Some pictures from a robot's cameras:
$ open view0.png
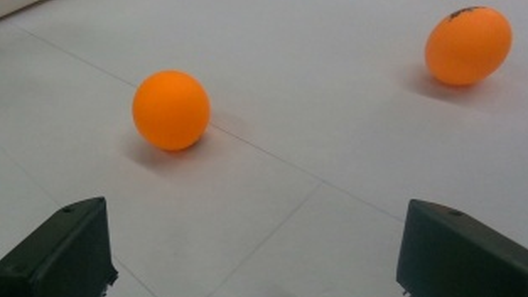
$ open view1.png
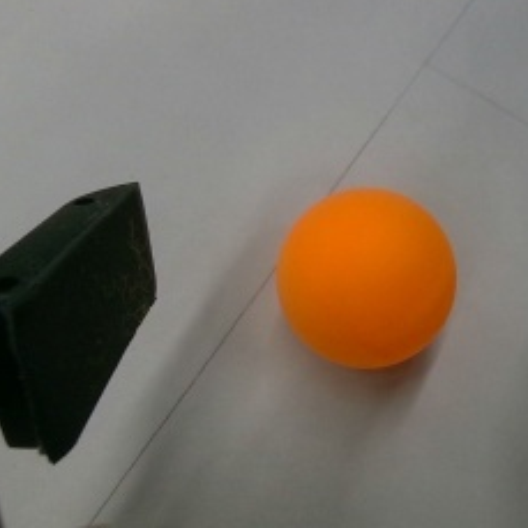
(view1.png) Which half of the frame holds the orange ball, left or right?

right

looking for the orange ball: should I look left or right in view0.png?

left

